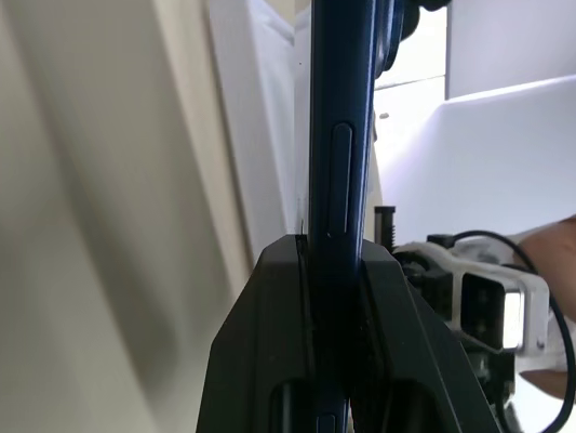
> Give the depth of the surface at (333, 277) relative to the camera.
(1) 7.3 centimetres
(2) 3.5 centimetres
(1) 7.3 centimetres
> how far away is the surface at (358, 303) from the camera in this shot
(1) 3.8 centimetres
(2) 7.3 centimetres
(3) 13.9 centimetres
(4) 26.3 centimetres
(2) 7.3 centimetres
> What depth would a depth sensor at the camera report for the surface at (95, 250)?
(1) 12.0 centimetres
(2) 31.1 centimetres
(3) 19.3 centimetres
(1) 12.0 centimetres
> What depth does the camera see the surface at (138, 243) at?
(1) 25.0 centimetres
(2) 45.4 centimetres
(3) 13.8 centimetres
(3) 13.8 centimetres
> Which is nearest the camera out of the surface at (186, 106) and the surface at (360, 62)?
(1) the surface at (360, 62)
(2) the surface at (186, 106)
(1) the surface at (360, 62)
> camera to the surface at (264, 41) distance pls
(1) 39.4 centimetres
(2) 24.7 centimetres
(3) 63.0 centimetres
(2) 24.7 centimetres
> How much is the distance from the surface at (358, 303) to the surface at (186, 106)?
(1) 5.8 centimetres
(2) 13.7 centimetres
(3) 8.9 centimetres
(2) 13.7 centimetres
